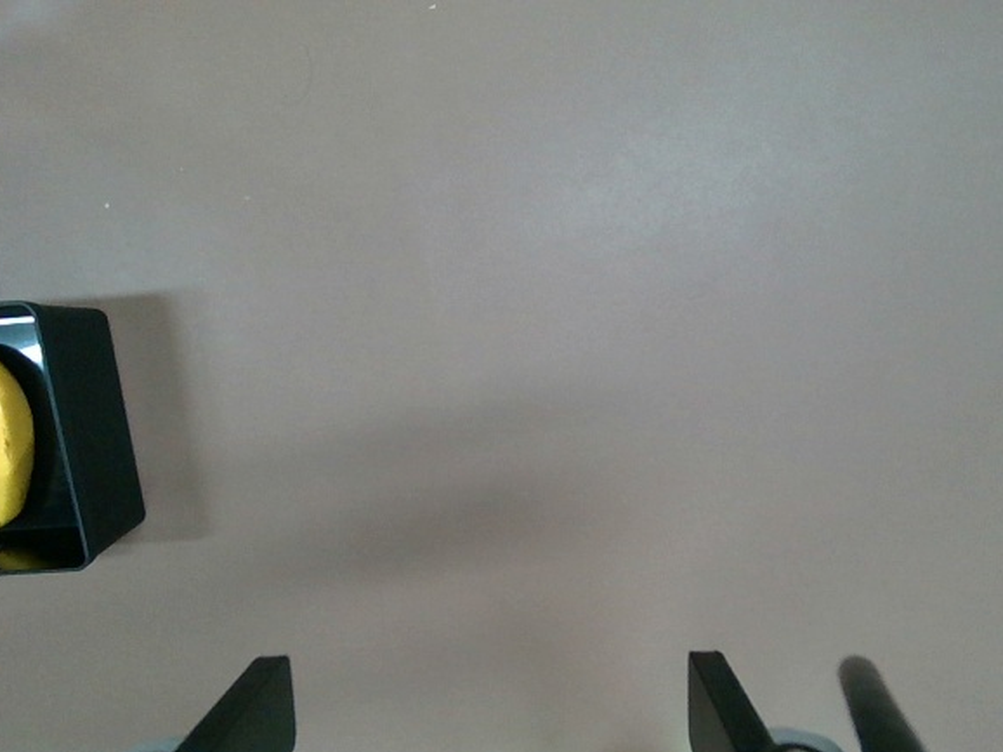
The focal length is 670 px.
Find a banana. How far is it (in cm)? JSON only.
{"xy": [4, 417], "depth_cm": 63.2}
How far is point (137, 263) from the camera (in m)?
0.647
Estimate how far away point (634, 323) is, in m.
0.637
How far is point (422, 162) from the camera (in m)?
0.616
